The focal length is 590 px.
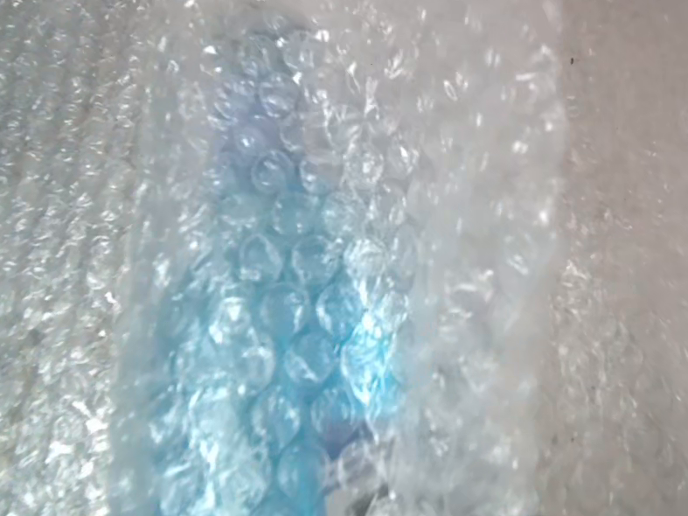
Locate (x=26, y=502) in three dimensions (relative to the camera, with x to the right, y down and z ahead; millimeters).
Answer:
(-79, 60, 186)

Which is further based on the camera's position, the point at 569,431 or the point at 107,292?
the point at 107,292

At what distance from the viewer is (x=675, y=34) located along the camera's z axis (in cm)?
17.7

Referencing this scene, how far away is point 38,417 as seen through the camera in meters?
0.193

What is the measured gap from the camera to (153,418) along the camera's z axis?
18.2 centimetres

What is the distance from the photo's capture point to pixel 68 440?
18.8cm

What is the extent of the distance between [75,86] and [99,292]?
2.89 inches

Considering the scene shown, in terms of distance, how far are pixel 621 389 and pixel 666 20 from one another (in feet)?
0.395

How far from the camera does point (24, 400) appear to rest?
7.72 inches

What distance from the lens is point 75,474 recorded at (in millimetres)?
185

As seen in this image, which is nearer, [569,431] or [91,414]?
[569,431]

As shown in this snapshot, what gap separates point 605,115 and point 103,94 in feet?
0.559

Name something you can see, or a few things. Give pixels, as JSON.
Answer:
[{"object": "bright blue wine bottle", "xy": [271, 360]}]

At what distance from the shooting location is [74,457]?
7.34 inches

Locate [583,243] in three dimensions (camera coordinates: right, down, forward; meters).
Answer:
(0.071, -0.004, 0.164)

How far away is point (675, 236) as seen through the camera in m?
0.157

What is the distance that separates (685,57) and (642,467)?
0.125m
